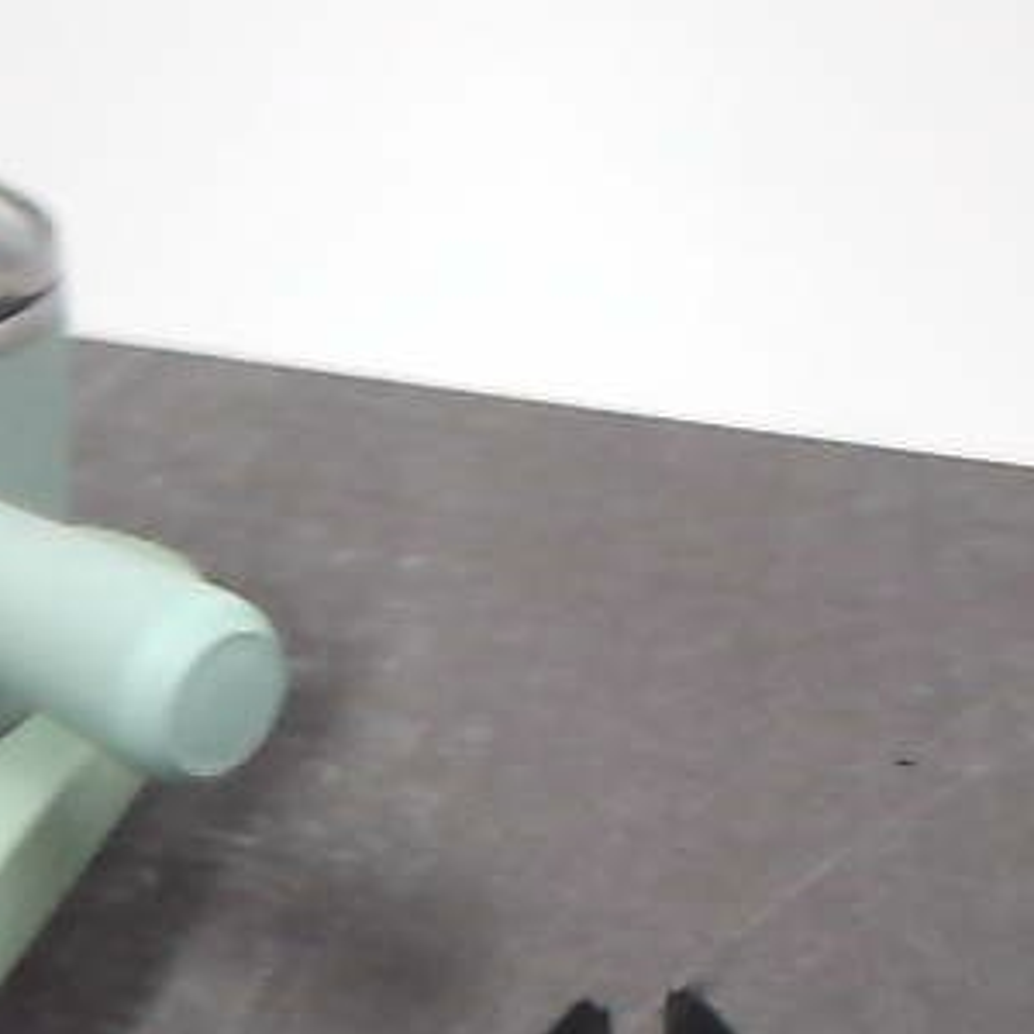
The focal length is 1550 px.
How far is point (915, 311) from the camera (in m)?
0.698
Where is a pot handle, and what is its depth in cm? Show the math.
Position in the image: (87, 622)
Edges: (9, 688), (101, 530)
Size in pixels = sqrt((101 - 9)^2 + (688 - 530)^2) = 183 px
Actual size: about 3.1 cm
Depth = focal length * actual size / size in pixels = 1550 * 3.1 / 183 = 26.3 cm
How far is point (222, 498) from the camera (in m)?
0.591
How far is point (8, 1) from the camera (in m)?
0.674
